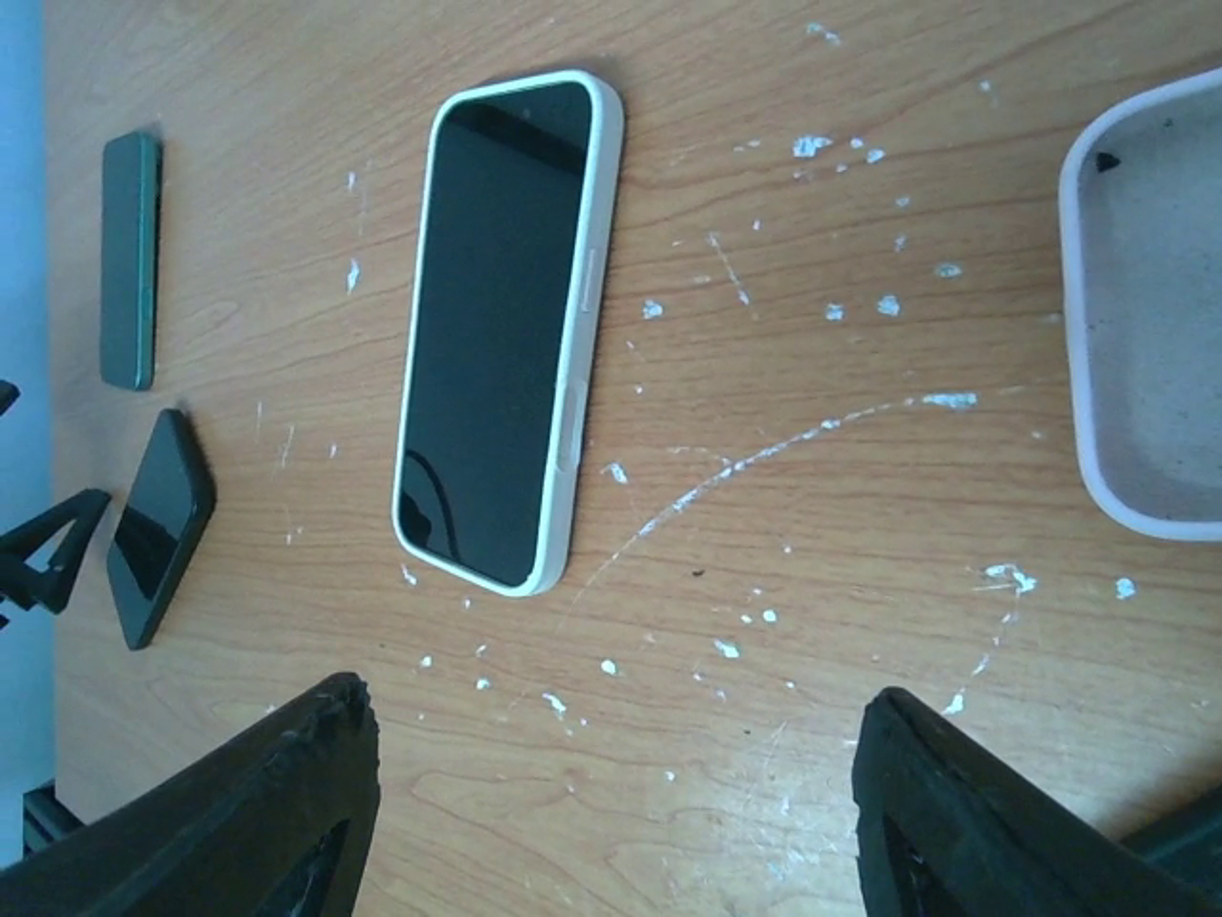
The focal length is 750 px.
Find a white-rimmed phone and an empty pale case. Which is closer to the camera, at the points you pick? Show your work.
White-rimmed phone: pixel (497, 344), depth ≈ 22.4 cm
Empty pale case: pixel (1154, 316), depth ≈ 12.9 cm
Depths: 12.9 < 22.4
Closer to the camera: empty pale case
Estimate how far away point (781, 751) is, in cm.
18.0
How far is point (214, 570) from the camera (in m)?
0.381
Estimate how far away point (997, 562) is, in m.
0.150
